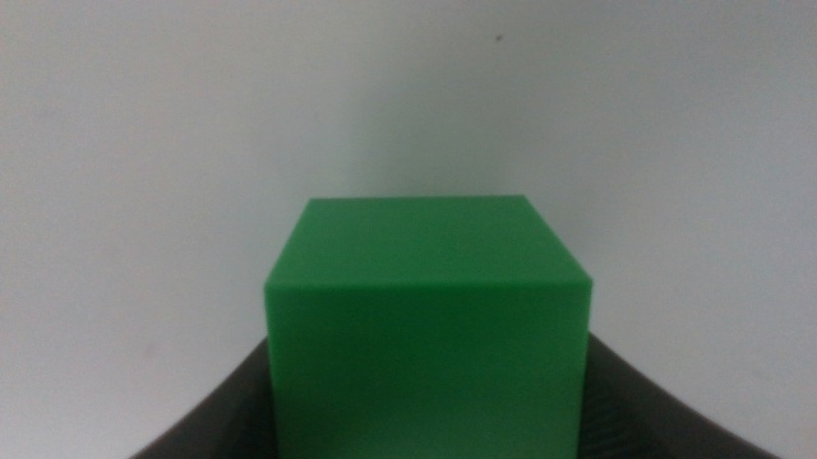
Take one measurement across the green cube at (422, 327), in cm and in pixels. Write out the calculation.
Actual size ≈ 5.3 cm
Opposite edges: (267, 327), (587, 327)
Size in pixels = 587 - 267 = 320 px
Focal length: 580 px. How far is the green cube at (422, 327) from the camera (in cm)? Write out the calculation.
Distance = focal length · actual size / size in pixels = 580 · 5.3 / 320 = 9.6 cm
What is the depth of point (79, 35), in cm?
14.9
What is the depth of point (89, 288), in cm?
17.1
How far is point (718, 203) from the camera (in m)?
0.170
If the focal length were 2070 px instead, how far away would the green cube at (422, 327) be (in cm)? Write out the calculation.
Distance = focal length · actual size / size in pixels = 2070 · 5.3 / 320 = 34.3 cm
